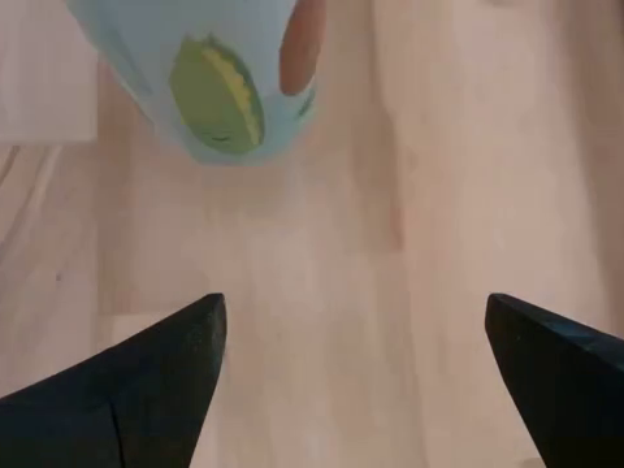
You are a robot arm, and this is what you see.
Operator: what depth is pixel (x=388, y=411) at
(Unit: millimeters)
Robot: 191 millimeters
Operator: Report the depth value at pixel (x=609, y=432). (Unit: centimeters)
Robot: 6.7 centimeters
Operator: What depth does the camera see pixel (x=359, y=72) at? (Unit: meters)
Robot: 0.220 meters
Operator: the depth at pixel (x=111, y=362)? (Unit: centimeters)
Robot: 7.0 centimeters
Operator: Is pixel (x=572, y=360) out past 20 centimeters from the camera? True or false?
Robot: false
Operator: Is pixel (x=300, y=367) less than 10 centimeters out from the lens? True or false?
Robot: false
